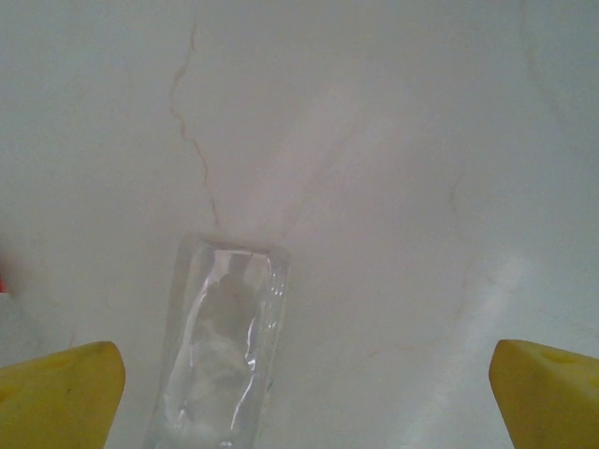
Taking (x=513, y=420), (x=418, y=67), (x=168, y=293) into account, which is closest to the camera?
(x=513, y=420)

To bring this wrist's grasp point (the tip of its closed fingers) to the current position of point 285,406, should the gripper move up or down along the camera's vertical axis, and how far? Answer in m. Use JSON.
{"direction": "down", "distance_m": 0.084}

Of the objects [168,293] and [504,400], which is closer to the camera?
[504,400]

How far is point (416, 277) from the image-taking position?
251 millimetres

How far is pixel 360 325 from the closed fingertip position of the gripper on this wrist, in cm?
16.1

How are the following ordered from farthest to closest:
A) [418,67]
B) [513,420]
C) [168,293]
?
1. [418,67]
2. [168,293]
3. [513,420]

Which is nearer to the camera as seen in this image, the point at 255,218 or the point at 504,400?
the point at 504,400

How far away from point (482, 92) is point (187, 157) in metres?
0.217

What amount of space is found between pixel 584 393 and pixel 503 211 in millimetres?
219

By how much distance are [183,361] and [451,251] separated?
7.65 inches

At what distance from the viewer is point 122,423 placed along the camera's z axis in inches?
9.14

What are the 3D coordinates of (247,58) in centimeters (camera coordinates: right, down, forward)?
(-3.7, -11.8, 26.1)

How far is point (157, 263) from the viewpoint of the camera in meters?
0.243

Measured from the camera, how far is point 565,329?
9.93 inches

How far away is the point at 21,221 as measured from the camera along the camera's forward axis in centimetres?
24.2

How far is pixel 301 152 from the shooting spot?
0.840ft

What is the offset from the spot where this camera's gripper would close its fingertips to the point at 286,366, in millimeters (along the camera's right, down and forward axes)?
(-10, 58, 147)

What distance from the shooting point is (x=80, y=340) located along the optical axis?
0.774 feet

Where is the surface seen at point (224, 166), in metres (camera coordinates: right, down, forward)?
(-0.052, -0.039, 0.252)

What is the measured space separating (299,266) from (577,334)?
0.649 ft

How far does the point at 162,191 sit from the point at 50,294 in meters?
0.098

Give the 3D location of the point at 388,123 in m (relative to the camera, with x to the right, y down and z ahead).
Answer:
(0.063, -0.072, 0.261)

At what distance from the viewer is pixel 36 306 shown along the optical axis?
23.7cm

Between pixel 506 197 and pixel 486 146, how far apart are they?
1.56 inches

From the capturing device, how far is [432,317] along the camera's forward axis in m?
0.249

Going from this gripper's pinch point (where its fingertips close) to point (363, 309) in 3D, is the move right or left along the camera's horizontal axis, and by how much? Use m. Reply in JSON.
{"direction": "right", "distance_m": 0.041}
